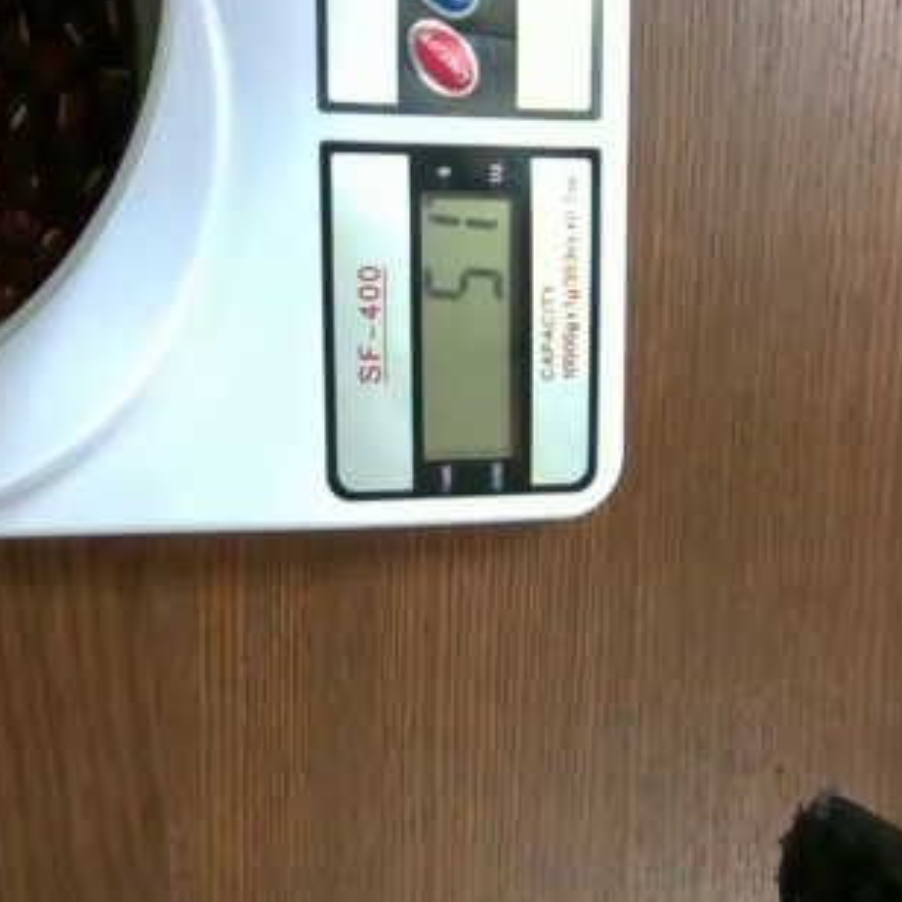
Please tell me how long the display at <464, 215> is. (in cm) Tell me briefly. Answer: Roughly 5.2 centimeters.
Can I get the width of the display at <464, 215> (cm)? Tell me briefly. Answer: 1.8 centimeters or so.
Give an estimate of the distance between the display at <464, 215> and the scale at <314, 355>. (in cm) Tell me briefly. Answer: Just about 4.1 centimeters.
